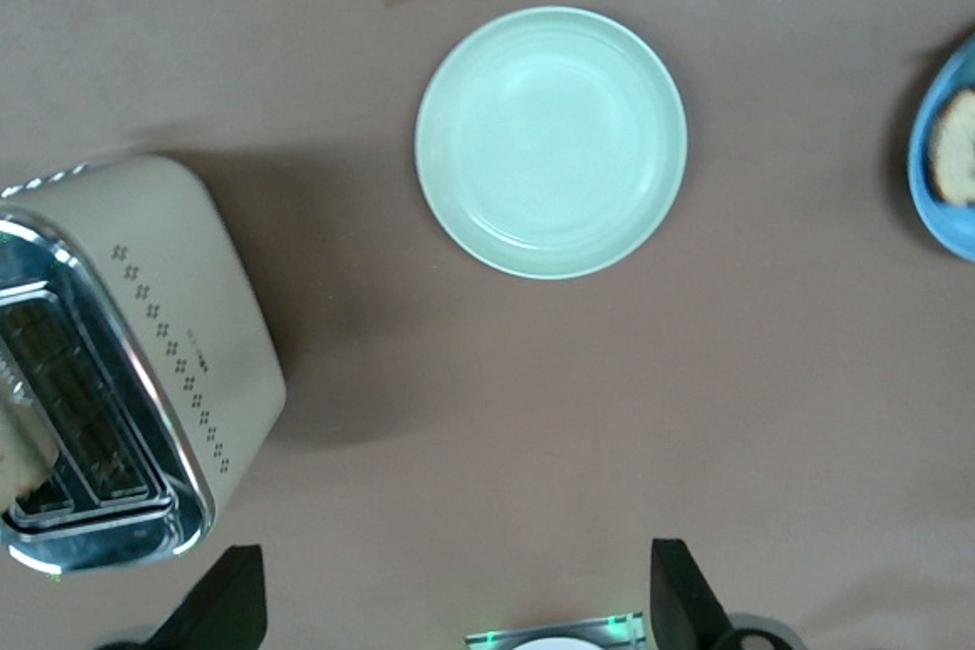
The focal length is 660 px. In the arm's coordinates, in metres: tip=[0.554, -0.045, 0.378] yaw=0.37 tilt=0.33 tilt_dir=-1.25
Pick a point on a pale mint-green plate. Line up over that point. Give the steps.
Pale mint-green plate: at (553, 117)
Where the gripper would land: (496, 189)
Gap right in the image ≈ 0.043 m
Gap up in the image ≈ 0.054 m
Image right, in the arm's axes = (cos(yaw), sin(yaw)) = (cos(0.37), sin(0.37)) = (0.932, 0.362)
Image up, in the arm's axes = (-sin(yaw), cos(yaw)) = (-0.362, 0.932)
Move = gap right * image right + gap up * image up = 0.043 * (0.932, 0.362) + 0.054 * (-0.362, 0.932) = (0.021, 0.066) m
Goal = tip + move = (0.554, -0.045) + (0.021, 0.066) = (0.575, 0.021) m
Distance to move = sqrt(0.021^2 + 0.066^2) = 0.069 m
Already lined up (within 0.02 m)? 0.069 >= 0.02, so no
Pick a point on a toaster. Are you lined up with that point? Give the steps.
Toaster: at (106, 297)
Where the gripper would land: (496, 189)
Gap right in the image ≈ -0.218 m
Gap up in the image ≈ -0.017 m
Image right, in the arm's axes = (cos(yaw), sin(yaw)) = (cos(0.37), sin(0.37)) = (0.932, 0.362)
Image up, in the arm's axes = (-sin(yaw), cos(yaw)) = (-0.362, 0.932)
Move = gap right * image right + gap up * image up = -0.218 * (0.932, 0.362) + (-0.017) * (-0.362, 0.932) = (-0.197, -0.095) m
Goal = tip + move = (0.554, -0.045) + (-0.197, -0.095) = (0.357, -0.140) m
Distance to move = sqrt((-0.197)^2 + (-0.095)^2) = 0.219 m
Lined up (within 0.02 m)? 0.219 >= 0.02, so no
